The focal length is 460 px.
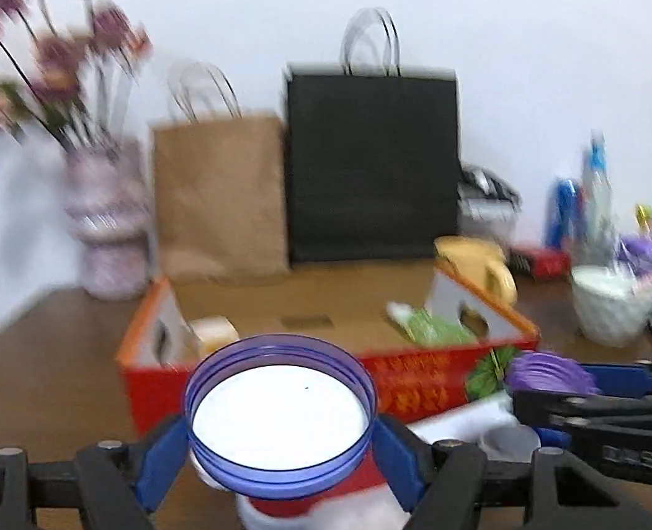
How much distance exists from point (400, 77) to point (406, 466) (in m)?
0.620

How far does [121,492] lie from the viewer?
0.072 m

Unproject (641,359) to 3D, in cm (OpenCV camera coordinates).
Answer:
(37.6, 9.9, 44.5)

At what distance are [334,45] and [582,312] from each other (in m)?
0.543

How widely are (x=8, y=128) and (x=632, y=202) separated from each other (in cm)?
114.7

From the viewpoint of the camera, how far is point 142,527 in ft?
0.202

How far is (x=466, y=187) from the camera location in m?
0.699

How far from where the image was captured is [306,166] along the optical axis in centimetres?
64.5

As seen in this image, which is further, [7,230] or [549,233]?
[549,233]

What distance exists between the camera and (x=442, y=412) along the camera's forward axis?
1.138 feet

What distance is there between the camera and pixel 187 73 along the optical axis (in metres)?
0.683

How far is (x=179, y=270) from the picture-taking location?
69.3cm

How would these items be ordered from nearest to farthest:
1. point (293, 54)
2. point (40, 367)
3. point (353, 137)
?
1. point (40, 367)
2. point (353, 137)
3. point (293, 54)

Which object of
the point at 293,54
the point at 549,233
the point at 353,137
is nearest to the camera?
the point at 353,137

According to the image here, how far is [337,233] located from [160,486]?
57.8 cm

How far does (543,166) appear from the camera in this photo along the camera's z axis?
80.0 cm

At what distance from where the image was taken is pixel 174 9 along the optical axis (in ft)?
2.136

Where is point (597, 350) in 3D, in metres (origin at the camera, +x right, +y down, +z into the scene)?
(0.323, 0.092, 0.472)

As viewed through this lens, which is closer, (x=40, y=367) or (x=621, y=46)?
(x=40, y=367)

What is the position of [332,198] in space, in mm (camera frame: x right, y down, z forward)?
(10, -95, 658)

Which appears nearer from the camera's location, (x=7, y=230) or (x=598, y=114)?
(x=7, y=230)

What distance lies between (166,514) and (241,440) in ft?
0.528

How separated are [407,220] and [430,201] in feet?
0.145
